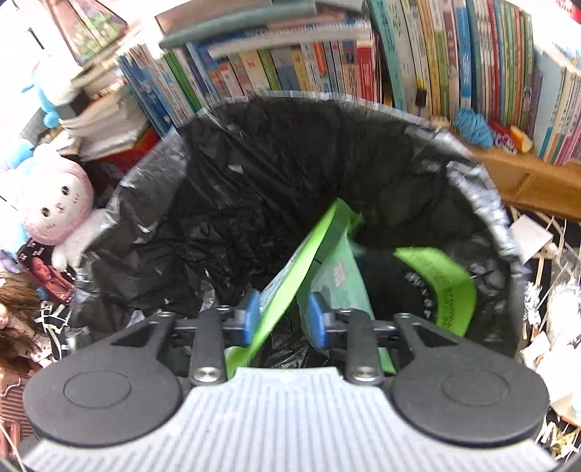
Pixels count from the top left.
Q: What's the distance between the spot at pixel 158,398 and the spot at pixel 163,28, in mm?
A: 404 mm
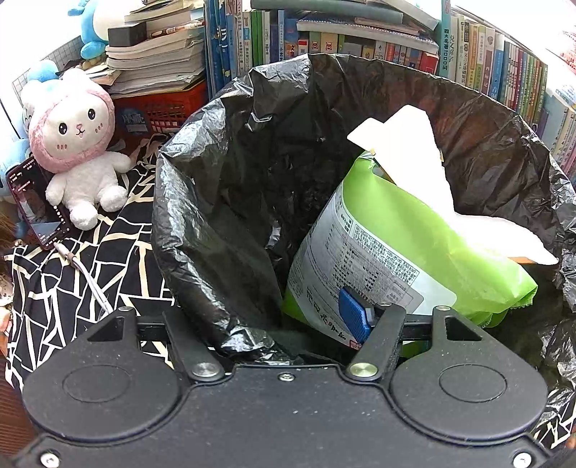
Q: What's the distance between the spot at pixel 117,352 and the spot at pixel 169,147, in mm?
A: 94 mm
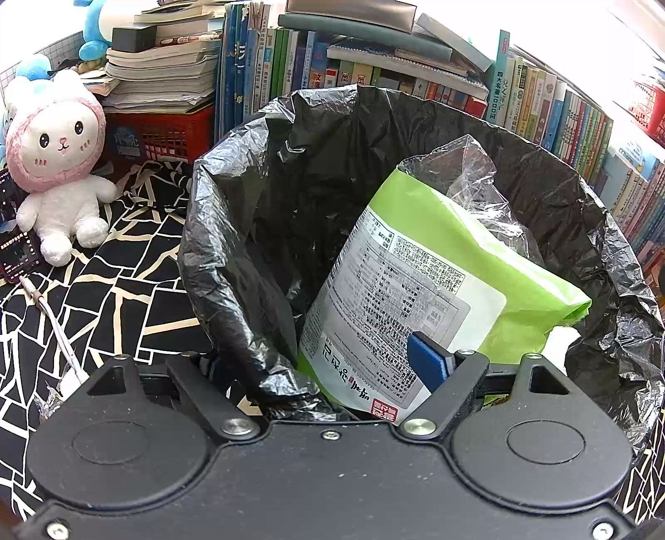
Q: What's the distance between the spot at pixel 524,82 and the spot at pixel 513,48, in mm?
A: 49 mm
